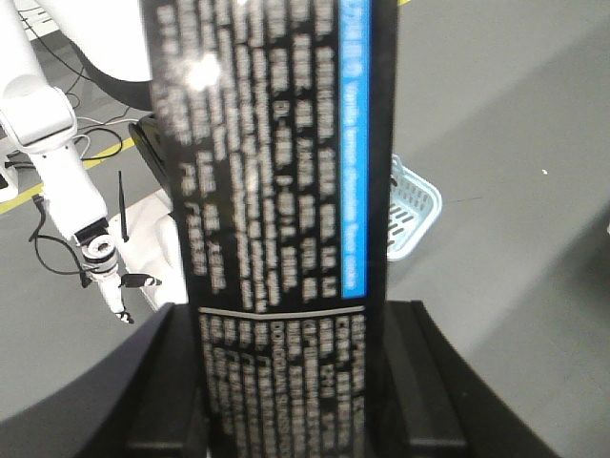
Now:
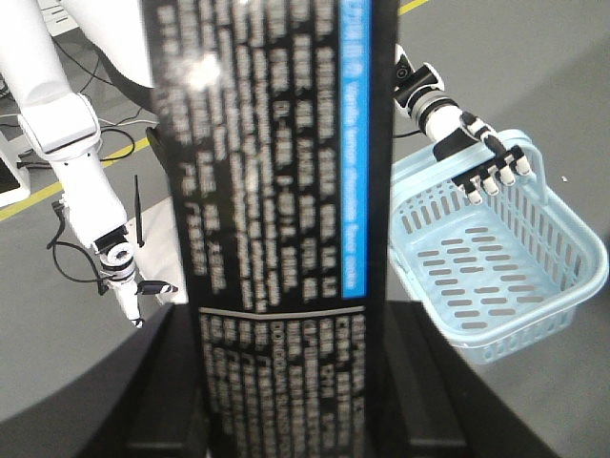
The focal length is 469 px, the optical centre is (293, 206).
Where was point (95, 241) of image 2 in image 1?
[76, 234]
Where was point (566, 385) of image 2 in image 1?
[543, 372]
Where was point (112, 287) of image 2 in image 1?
[95, 280]
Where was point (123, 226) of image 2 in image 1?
[104, 219]
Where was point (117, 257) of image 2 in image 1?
[98, 249]
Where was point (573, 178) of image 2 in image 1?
[552, 171]
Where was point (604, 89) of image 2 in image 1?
[584, 84]
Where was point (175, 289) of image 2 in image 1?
[159, 282]
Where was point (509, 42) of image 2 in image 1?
[492, 39]
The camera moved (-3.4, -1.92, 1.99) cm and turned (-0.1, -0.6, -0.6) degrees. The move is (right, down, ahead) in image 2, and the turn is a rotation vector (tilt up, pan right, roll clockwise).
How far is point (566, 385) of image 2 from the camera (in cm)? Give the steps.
Match in image 1: (543, 372)
Lens distortion: small
With the camera's turn undone = (543, 372) rotated by (0.1, 0.6, 0.6) degrees = (547, 375)
Disparity in x = 547 - 566 = -19 px
Pixels from centre = 547 - 293 = 254 px
Depth = (focal length * move right - pixels from centre * move ahead) / disparity = (469 * (-3.4) - 254 * 1.99) / (-19) = (-1594.6 - 505.46) / (-19) = -2100.06 / (-19) = 110.5 cm
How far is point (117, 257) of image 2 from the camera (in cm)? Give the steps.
Match in image 1: (98, 249)
Lens distortion: small
With the camera's turn undone = (98, 249) rotated by (0.1, 0.6, 0.6) degrees = (103, 246)
Disparity in x = 103 - 117 = -14 px
Pixels from centre = 103 - 293 = -190 px
Depth = (focal length * move right - pixels from centre * move ahead) / disparity = (469 * (-3.4) - (-190) * 1.99) / (-14) = (-1594.6 - (-378.1)) / (-14) = -1216.5 / (-14) = 86.9 cm
